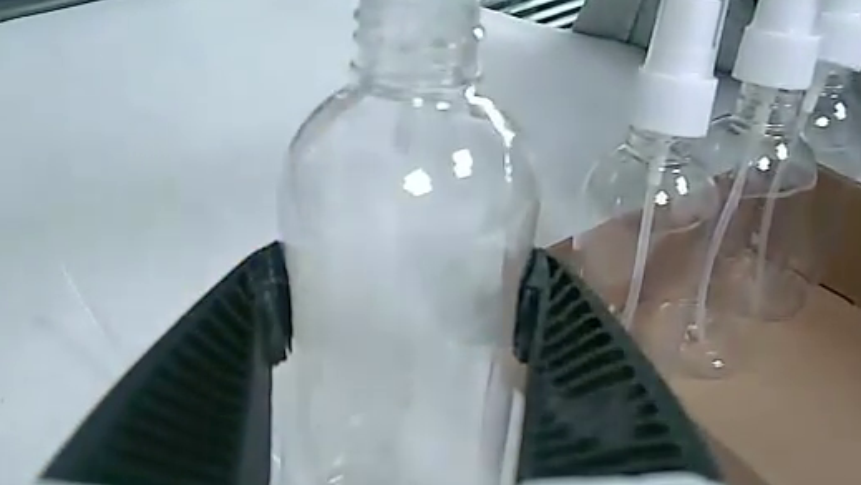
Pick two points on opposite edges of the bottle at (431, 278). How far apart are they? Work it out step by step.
Physical span ≈ 4.0 cm
Edges: (291, 278), (520, 278)
Span in pixels = 520 − 291 = 229 px
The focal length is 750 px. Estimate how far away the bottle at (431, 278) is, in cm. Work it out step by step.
Depth = focal length × physical span / span in pixels = 750 × 4.0 / 229 = 13.1 cm
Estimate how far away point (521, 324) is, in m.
0.131
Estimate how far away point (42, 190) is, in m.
0.396
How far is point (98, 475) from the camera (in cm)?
8.4
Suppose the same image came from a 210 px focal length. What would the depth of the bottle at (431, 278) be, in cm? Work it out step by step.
Depth = focal length × physical span / span in pixels = 210 × 4.0 / 229 = 3.7 cm
